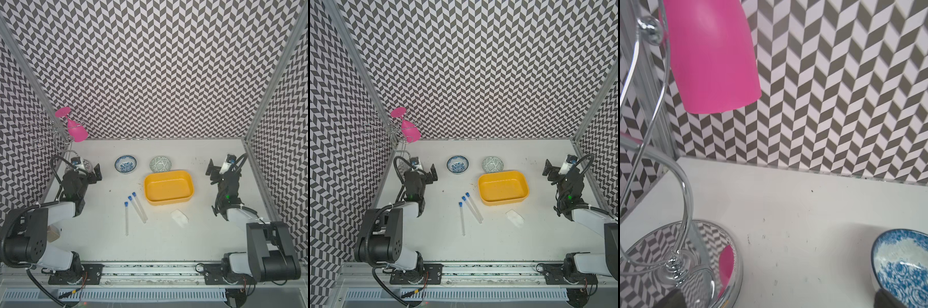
Operator: Sideways adjustment for the chrome rack near [672, 276], in mm? No need to be exact. Answer in a sentence.
Robot: For the fingers to line up with the chrome rack near [672, 276], the hand should shift 113 millimeters to the left.
Operator: What's the forward offset of the chrome rack near [672, 276] from the fingertips along the tool axis, in mm? No need to be exact. Answer in a sentence.
Robot: Depth-wise, along the approach, the chrome rack near [672, 276] lies in front of the fingers by 92 millimeters.
